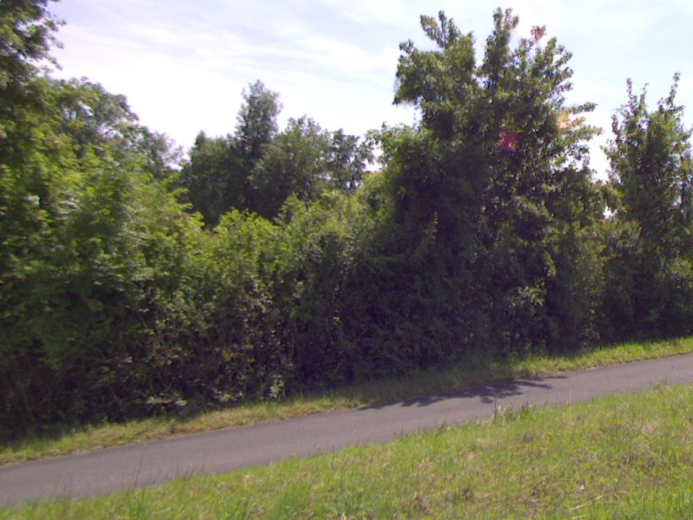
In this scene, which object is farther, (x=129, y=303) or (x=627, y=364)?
(x=627, y=364)

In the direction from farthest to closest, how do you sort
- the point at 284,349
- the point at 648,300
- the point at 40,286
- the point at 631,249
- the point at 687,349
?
1. the point at 648,300
2. the point at 631,249
3. the point at 687,349
4. the point at 284,349
5. the point at 40,286

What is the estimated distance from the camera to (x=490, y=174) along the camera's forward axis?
1435 cm

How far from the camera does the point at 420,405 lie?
11.4m

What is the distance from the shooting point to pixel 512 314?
14565 millimetres

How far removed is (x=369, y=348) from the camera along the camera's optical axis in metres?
13.4

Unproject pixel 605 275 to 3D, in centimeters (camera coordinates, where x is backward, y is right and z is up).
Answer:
(-1502, 510, -29)

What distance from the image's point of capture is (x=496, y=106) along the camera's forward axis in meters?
14.4

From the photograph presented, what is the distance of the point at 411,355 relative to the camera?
13432mm

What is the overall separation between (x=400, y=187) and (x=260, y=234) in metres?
2.71

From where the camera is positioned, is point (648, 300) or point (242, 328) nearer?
point (242, 328)

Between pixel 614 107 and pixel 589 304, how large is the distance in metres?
5.66

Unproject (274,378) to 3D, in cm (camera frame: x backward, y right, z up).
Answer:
(-1215, -103, -171)

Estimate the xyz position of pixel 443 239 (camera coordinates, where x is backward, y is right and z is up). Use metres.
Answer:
(-14.13, 1.77, 0.36)

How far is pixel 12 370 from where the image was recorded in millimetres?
11494

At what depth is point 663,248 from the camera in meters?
17.1

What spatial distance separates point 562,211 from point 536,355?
317 cm

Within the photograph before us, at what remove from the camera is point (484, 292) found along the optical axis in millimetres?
14336

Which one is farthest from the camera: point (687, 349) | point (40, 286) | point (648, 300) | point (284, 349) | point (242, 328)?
point (648, 300)

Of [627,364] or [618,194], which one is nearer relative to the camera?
[627,364]

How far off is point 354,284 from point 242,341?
7.54ft

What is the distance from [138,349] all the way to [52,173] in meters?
3.82

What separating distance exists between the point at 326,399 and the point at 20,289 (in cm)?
436
